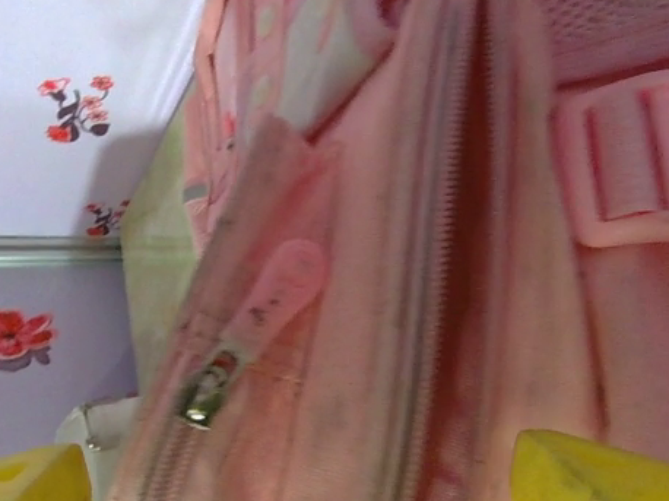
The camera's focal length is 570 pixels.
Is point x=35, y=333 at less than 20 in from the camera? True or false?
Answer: False
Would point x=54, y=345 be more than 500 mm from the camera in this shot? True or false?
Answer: True
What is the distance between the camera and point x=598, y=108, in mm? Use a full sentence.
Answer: Point x=598, y=108 lies at roughly 145 mm from the camera.
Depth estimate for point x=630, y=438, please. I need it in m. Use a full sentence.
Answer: The estimated depth of point x=630, y=438 from the camera is 0.140 m.
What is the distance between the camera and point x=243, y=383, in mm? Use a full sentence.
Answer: Point x=243, y=383 appears at a camera distance of 129 mm.
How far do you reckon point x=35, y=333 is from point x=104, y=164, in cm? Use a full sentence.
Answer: The vector from point x=35, y=333 to point x=104, y=164 has a length of 26.9 cm.
